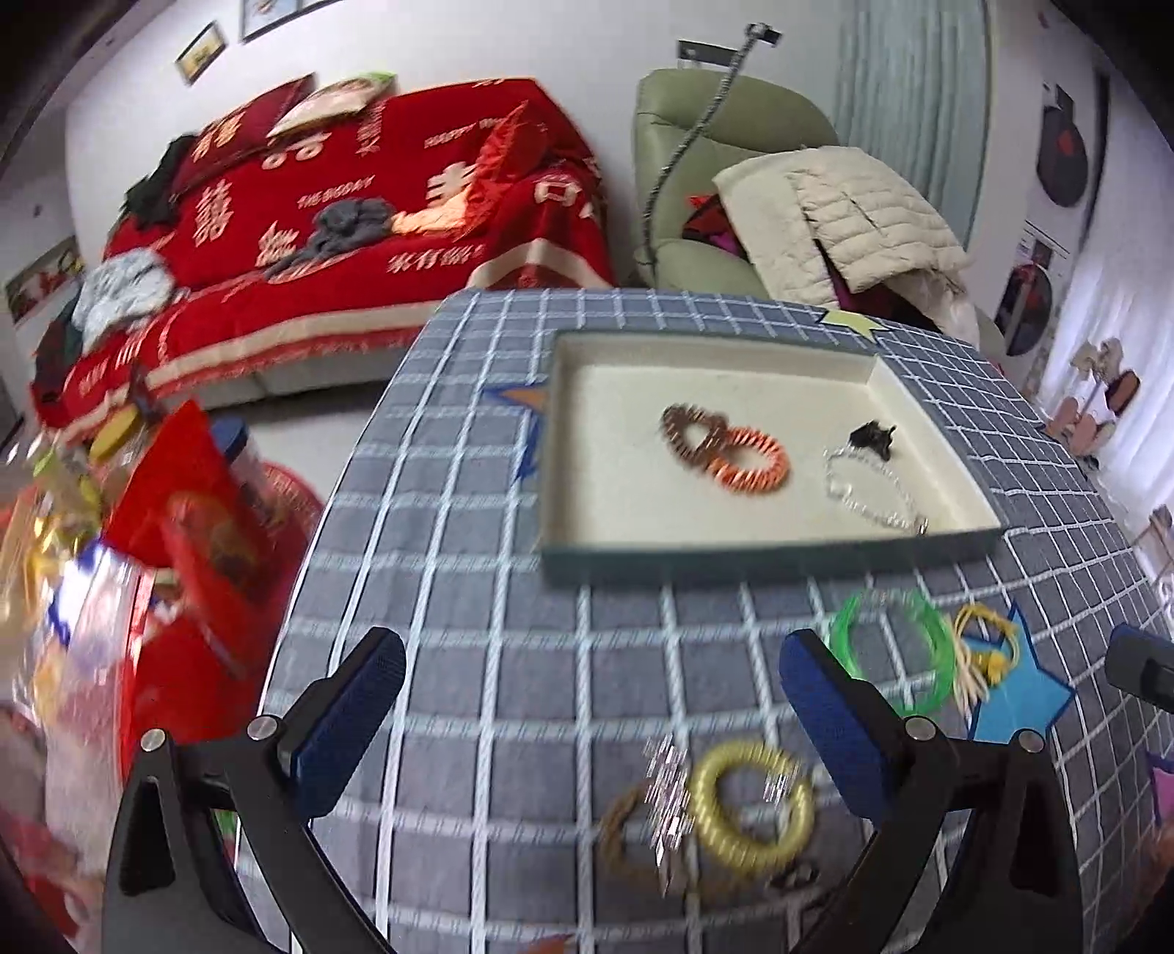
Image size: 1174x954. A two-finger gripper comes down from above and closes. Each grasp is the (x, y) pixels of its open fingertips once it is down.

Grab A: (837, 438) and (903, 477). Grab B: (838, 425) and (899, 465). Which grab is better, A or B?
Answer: B

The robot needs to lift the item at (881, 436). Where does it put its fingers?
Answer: [[851, 425], [893, 465]]

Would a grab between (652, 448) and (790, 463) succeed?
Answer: Yes

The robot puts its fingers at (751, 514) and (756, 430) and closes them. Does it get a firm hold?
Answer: Yes

